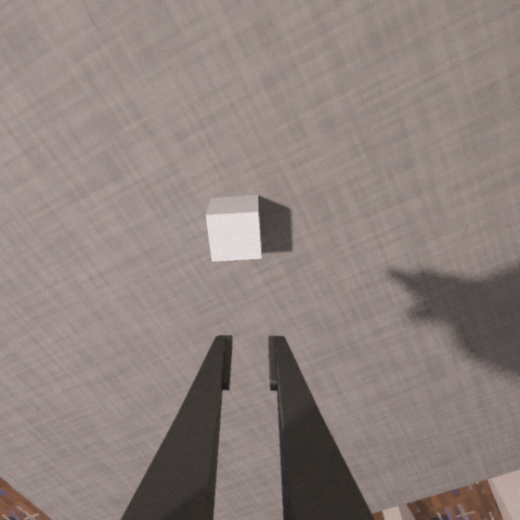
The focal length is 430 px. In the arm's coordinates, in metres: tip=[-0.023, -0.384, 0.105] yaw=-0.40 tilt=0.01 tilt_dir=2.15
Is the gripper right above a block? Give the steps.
Block: pixel (234, 227)
Going straight down, the gripper lands at: (253, 225)
Gap right in the image ≈ -0.011 m
Gap up in the image ≈ -0.002 m
Image right, in the arm's axes = (cos(yaw), sin(yaw)) = (cos(-0.40), sin(-0.40)) = (0.921, -0.389)
Image up, in the arm's axes = (-sin(yaw), cos(yaw)) = (0.389, 0.921)
Move = gap right × image right + gap up × image up = -0.011 × (0.921, -0.389) + (-0.002) × (0.389, 0.921) = (-0.011, 0.002) m
New position = tip + move = (-0.023, -0.384) + (-0.011, 0.002) = (-0.034, -0.382) m
Length of the move = √((-0.011)² + 0.002²) = 0.011 m
Lined up (within 0.02 m)? 0.011 < 0.02, so yes
